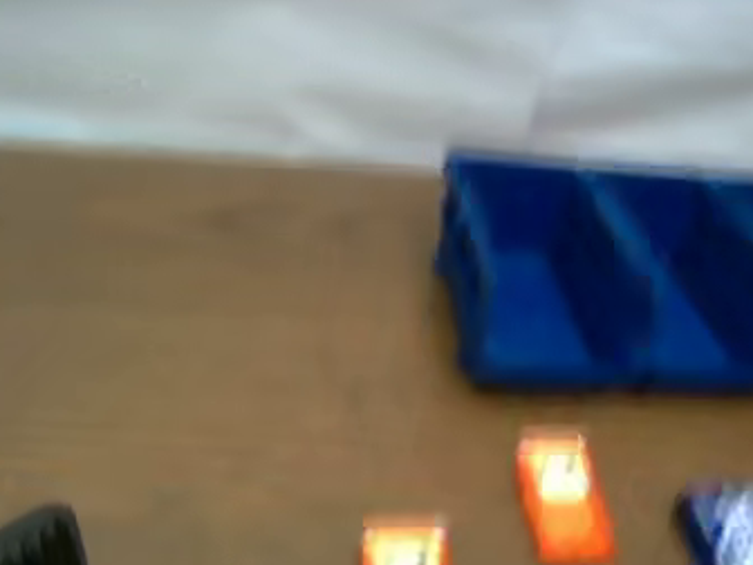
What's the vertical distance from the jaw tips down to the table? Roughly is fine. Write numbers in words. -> twenty-two centimetres
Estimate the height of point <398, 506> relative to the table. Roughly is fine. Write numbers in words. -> zero centimetres
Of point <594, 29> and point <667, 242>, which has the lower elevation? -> point <667, 242>
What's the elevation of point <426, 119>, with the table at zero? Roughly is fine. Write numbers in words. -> five centimetres
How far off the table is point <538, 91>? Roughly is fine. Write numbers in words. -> eight centimetres
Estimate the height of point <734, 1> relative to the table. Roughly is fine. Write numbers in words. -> seventeen centimetres
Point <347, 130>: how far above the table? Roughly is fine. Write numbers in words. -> three centimetres
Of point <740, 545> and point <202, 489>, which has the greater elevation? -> point <740, 545>
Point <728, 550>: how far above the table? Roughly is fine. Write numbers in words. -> two centimetres
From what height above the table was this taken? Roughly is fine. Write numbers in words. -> thirty centimetres
